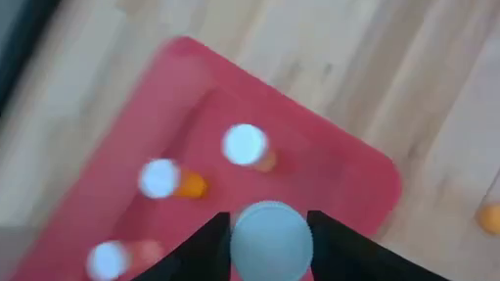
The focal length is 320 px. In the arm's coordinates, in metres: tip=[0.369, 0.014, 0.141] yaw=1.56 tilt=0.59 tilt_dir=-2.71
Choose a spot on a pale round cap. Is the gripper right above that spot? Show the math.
Pale round cap: pixel (271, 243)
Going straight down, the gripper lands at: (267, 225)
Error right in the picture ≈ 0.004 m
Error up in the picture ≈ -0.005 m
Picture right, in the arm's axes = (cos(yaw), sin(yaw)) = (cos(1.56), sin(1.56)) = (0.011, 1.000)
Picture up, in the arm's axes = (-sin(yaw), cos(yaw)) = (-1.000, 0.011)
Move = error right * picture right + error up * picture up = 0.004 * (0.011, 1.000) + (-0.005) * (-1.000, 0.011) = (0.005, 0.004) m
Goal = tip + move = (0.369, 0.014) + (0.005, 0.004) = (0.374, 0.018) m
Length of the move = sqrt(0.005^2 + 0.004^2) = 0.006 m
Lined up (within 0.02 m)? 0.006 < 0.02, so yes
